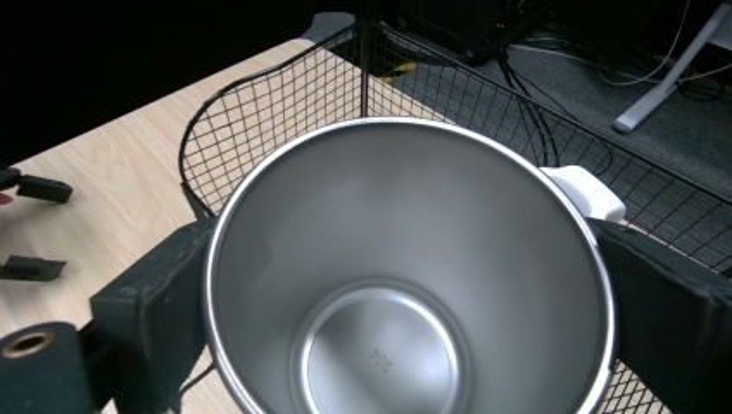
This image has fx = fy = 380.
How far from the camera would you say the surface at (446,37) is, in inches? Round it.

61 in

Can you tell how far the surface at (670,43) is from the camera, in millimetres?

1636 mm

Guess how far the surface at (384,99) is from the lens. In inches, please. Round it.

20 in

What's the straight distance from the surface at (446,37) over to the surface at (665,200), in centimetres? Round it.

100 cm

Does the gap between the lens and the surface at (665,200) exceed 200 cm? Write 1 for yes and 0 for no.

0

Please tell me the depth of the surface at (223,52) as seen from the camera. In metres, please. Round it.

0.97 m

